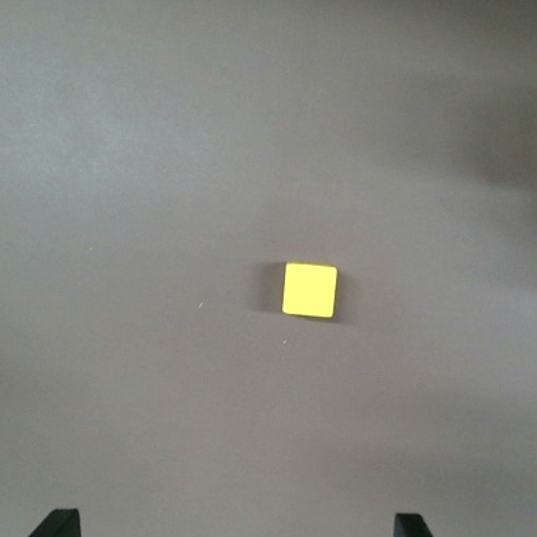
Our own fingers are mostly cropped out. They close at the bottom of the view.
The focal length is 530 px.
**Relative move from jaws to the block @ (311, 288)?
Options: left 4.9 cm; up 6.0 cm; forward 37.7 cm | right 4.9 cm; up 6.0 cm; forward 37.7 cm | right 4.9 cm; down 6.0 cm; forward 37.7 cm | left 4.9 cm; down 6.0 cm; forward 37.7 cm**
right 4.9 cm; up 6.0 cm; forward 37.7 cm

